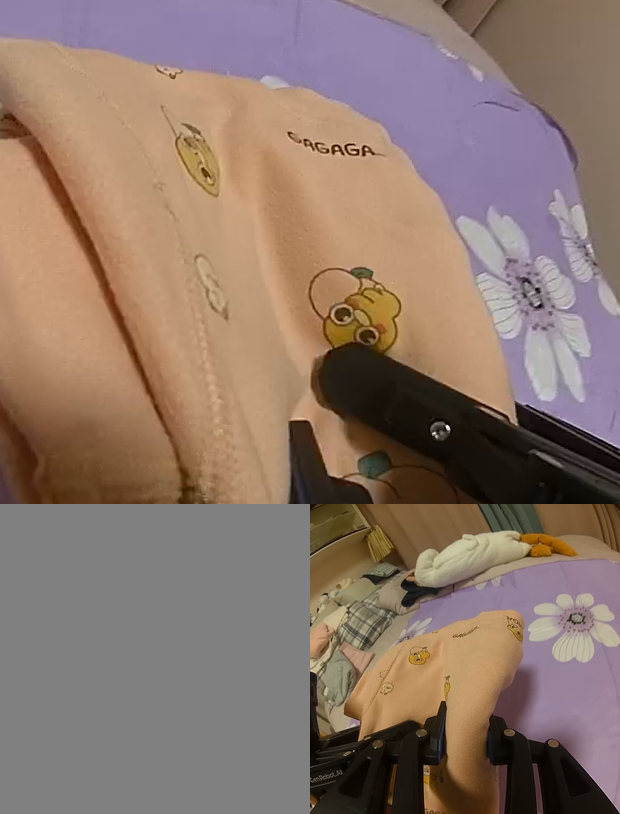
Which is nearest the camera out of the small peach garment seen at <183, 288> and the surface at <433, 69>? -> small peach garment seen at <183, 288>
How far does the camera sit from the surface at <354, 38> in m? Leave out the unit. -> 0.633
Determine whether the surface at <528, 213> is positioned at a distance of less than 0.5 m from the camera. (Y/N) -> N
